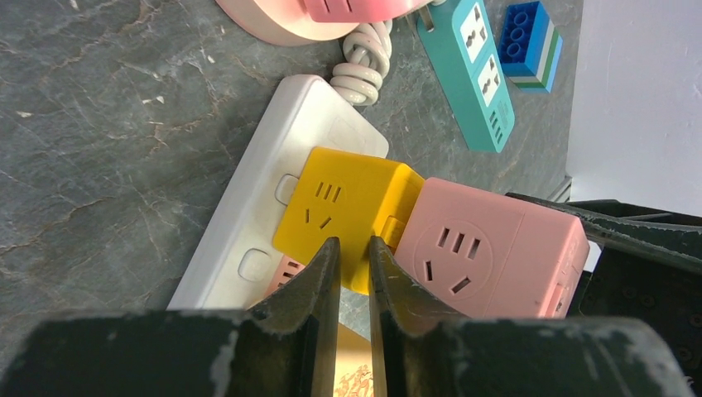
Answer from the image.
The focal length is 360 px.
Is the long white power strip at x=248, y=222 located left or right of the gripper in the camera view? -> left
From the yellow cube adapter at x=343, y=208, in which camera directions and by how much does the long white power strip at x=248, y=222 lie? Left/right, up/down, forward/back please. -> left 4.7 centimeters, down 0.7 centimeters, forward 1.0 centimeters
